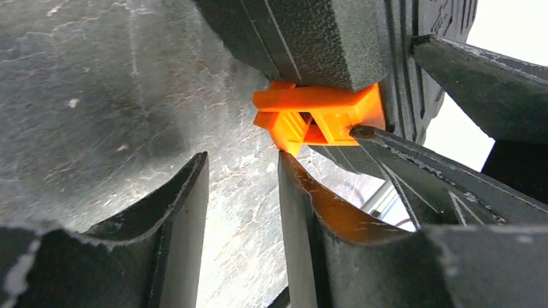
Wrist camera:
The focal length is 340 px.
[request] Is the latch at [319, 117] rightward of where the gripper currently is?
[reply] Yes
